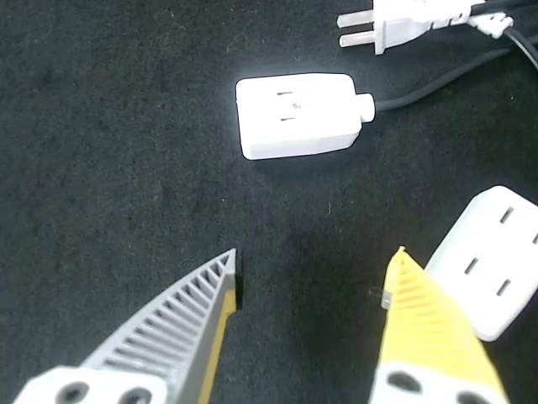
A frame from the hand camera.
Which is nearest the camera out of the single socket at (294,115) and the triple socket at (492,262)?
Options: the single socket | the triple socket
the triple socket

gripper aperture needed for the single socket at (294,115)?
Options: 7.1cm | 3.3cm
3.3cm

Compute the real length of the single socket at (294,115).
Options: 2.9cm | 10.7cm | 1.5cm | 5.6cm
5.6cm

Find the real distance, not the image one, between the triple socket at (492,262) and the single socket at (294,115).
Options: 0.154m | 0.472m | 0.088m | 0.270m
0.088m

